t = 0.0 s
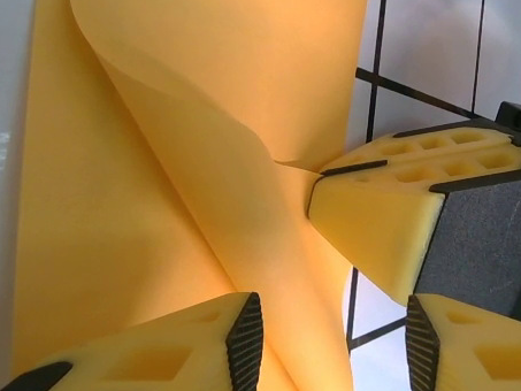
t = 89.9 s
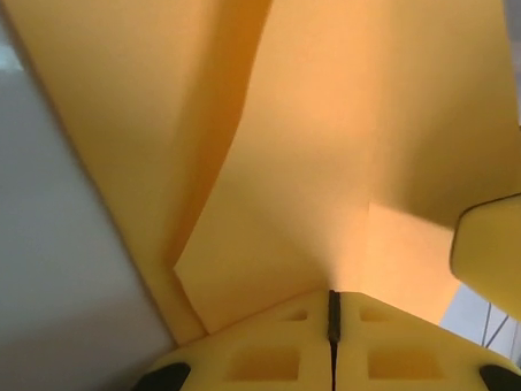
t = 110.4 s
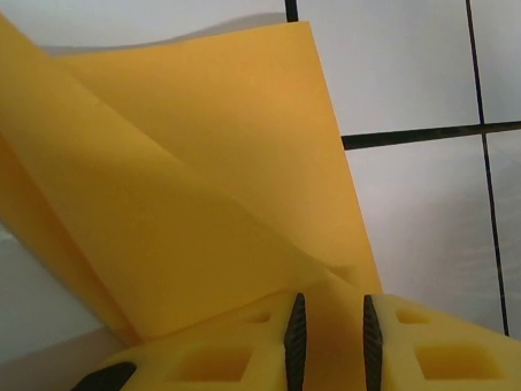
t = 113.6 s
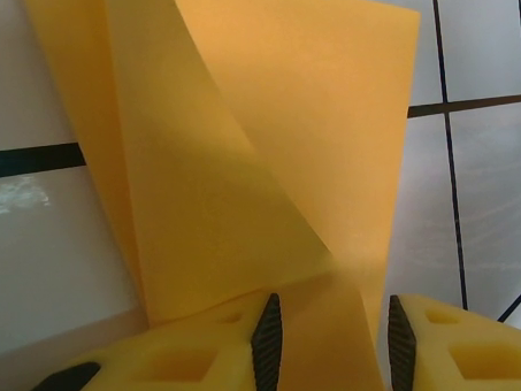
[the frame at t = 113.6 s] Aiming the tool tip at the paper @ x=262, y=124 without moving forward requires 1.6 centimeters to the left and 3.2 centimeters up.
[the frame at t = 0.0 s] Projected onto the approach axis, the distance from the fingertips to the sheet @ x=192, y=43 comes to 3.9 centimeters.
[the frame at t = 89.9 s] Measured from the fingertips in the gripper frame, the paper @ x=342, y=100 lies 0.1 centimeters to the right, 4.3 centimeters up and 1.1 centimeters forward.
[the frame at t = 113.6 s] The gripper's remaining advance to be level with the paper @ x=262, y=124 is 2.3 centimeters.
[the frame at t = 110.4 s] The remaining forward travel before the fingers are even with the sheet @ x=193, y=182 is 0.7 centimeters.
